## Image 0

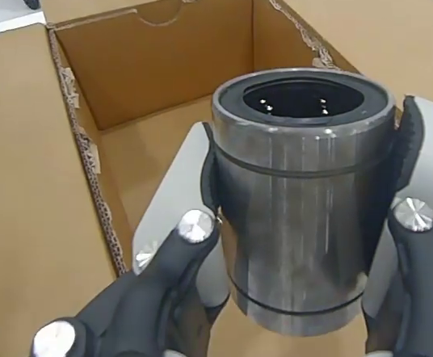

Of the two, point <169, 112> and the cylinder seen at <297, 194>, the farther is point <169, 112>.
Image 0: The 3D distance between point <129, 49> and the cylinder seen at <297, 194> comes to 39.4 centimetres.
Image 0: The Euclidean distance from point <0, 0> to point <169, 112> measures 174.4 centimetres.
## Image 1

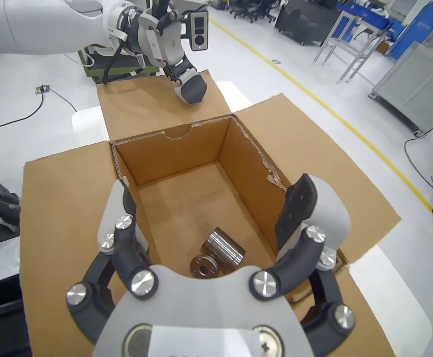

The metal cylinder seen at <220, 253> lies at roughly 29.0 centimetres from the camera.
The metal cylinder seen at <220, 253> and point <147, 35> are 36.7 centimetres apart.
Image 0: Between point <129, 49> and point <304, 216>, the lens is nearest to point <304, 216>.
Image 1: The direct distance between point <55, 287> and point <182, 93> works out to 29.6 centimetres.
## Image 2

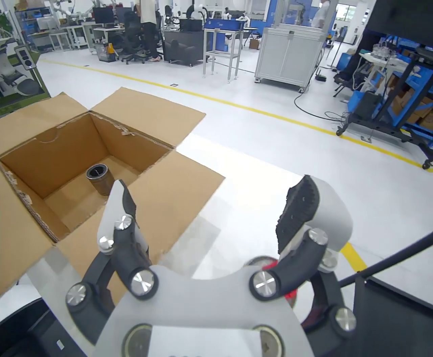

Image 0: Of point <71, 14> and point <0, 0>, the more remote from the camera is point <0, 0>.
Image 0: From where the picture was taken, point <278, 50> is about 43.2 centimetres away.
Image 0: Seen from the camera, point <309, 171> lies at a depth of 8.7 centimetres.
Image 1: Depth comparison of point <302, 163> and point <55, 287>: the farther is point <302, 163>.
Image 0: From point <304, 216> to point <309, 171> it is 1.2 centimetres.
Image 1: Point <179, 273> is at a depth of 30.7 centimetres.
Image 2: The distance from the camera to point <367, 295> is 44.0 centimetres.
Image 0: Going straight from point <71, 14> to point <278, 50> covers 21.8 centimetres.
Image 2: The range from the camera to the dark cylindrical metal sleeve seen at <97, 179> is 37.7 centimetres.
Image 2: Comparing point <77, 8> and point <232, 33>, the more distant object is point <77, 8>.
